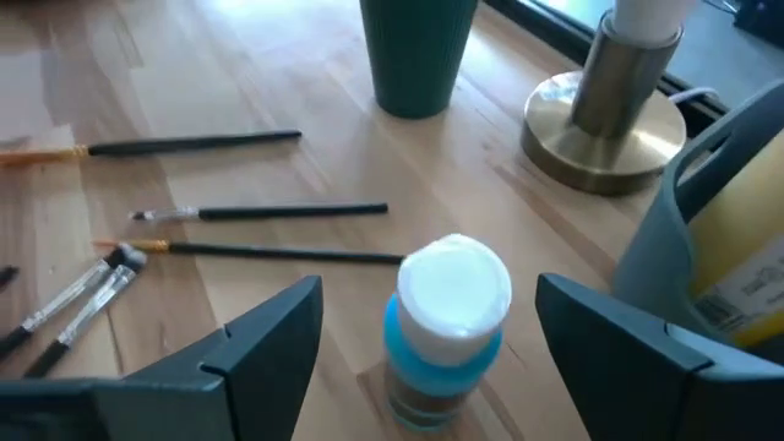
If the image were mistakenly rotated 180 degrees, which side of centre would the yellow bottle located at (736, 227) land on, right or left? Left
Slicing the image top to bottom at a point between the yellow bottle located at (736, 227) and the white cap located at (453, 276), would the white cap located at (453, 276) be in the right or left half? Left
